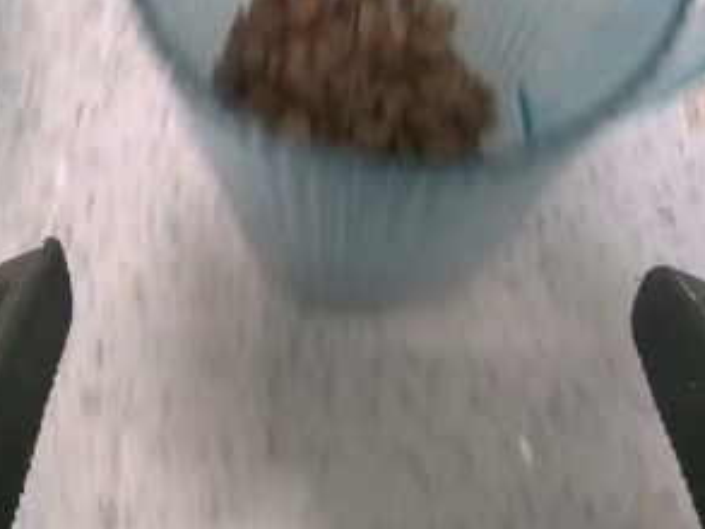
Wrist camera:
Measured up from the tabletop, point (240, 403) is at 0 inches.
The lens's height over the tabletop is 8 inches.
